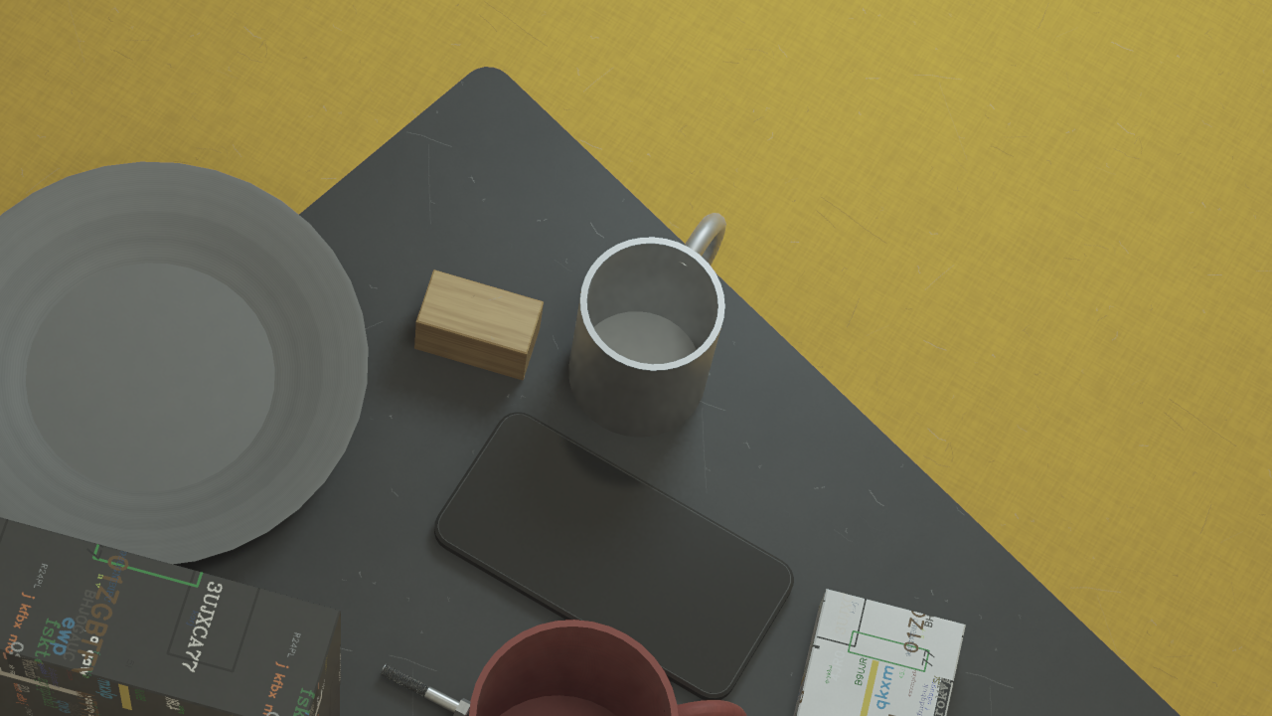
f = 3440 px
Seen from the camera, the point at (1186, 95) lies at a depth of 1.75 m.
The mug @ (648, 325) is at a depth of 1.67 m.
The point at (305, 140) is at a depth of 1.70 m.
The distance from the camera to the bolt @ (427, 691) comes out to 1.59 m.
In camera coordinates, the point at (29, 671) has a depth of 1.41 m.
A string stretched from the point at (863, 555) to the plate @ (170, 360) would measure 0.34 m.
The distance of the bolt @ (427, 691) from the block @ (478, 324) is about 0.18 m.
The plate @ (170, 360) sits 1.64 m from the camera.
